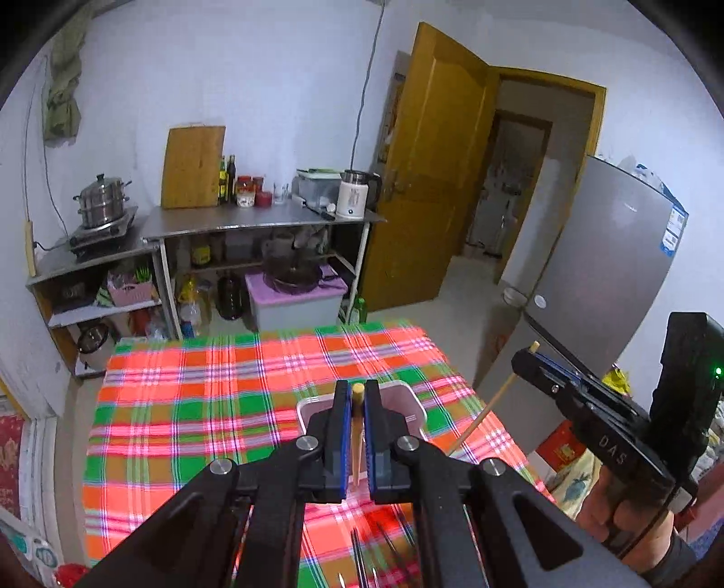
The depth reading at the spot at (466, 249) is 3.5 meters.
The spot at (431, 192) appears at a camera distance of 1.6 meters.
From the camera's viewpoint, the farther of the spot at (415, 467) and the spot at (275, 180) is the spot at (275, 180).
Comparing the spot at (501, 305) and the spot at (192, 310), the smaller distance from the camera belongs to the spot at (192, 310).
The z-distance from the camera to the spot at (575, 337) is 0.9 meters.
